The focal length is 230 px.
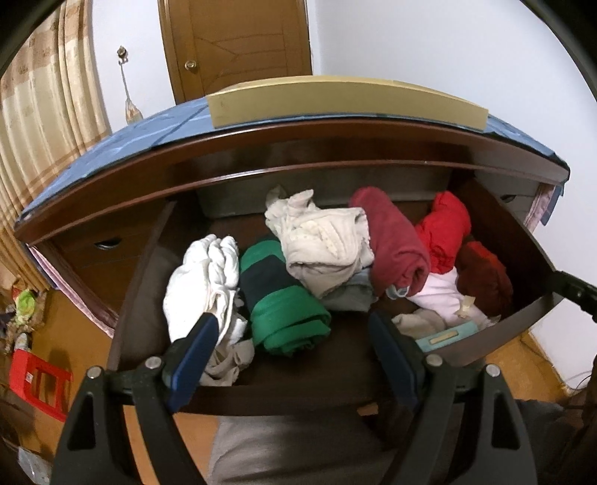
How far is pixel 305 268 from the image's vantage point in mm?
178

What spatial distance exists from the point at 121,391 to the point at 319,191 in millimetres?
306

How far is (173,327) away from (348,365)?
142mm

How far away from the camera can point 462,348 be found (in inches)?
3.57

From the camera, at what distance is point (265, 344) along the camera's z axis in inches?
6.18

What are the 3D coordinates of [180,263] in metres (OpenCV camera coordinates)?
(-0.119, 0.008, 0.222)

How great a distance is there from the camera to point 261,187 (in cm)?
29.4

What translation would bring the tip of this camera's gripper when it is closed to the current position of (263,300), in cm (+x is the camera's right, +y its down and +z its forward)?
(-2.2, -0.1, 3.8)

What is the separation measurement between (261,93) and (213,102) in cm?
4.0

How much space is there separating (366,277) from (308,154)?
0.414ft

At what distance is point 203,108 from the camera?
29.9 centimetres

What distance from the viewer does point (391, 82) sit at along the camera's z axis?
329 millimetres

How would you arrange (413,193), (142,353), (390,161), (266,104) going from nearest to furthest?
1. (142,353)
2. (266,104)
3. (390,161)
4. (413,193)

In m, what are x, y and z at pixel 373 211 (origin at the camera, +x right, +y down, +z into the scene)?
(0.078, -0.042, 0.208)

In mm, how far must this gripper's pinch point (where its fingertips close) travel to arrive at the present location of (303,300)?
36

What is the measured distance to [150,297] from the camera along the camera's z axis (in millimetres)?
159

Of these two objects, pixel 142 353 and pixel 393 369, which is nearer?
pixel 393 369

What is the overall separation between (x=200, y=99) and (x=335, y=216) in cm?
56.7

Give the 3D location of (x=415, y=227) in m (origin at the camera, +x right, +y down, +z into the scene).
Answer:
(0.133, -0.030, 0.219)

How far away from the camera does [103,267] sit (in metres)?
0.33

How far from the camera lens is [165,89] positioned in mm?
902

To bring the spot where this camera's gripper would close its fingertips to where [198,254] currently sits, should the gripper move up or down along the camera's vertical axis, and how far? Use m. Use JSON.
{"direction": "up", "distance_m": 0.036}

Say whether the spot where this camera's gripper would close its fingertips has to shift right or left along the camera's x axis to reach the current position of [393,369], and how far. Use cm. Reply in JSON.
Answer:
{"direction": "right", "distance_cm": 4.0}

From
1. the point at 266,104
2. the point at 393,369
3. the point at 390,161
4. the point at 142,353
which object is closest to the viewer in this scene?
the point at 393,369

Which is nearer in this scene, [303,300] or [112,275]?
[303,300]

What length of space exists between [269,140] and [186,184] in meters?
0.10

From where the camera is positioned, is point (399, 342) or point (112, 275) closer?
point (399, 342)
